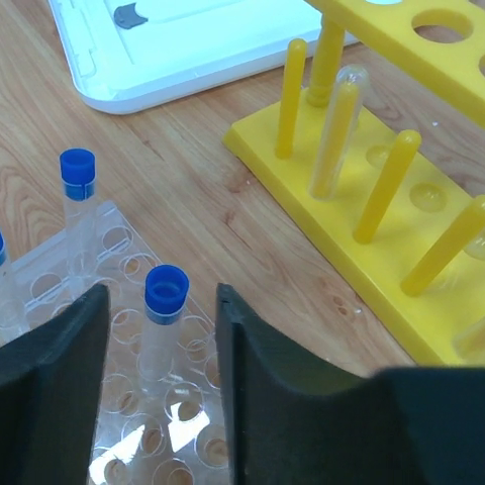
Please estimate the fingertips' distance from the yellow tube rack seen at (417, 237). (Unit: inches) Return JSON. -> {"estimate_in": 5.3}
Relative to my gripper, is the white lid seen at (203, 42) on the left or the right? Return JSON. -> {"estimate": "right"}
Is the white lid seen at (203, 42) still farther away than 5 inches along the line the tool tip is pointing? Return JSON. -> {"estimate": true}
